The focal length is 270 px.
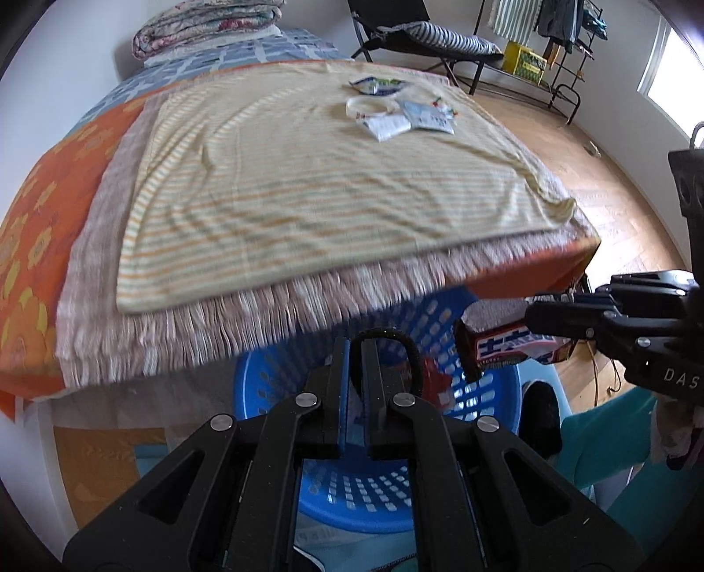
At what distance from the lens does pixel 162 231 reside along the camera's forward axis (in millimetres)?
179

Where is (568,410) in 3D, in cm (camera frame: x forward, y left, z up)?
(42.4, -50.1, -30.9)

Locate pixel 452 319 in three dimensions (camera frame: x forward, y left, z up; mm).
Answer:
(283, -109, -46)

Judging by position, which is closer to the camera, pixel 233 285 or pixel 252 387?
pixel 233 285

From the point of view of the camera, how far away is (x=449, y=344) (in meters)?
0.31

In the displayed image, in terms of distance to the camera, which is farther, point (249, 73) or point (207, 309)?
point (249, 73)

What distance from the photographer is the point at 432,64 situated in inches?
57.60

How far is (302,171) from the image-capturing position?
230 mm

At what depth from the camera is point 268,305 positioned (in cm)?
16.7

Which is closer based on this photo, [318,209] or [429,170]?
[318,209]

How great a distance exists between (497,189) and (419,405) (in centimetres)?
27.7

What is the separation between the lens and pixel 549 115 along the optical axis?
1686mm

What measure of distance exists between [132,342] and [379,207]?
21.8 cm

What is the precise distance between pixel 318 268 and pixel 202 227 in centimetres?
10.1

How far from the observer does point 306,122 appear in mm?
280

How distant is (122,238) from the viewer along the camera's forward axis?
17.0cm

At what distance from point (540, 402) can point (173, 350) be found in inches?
22.12
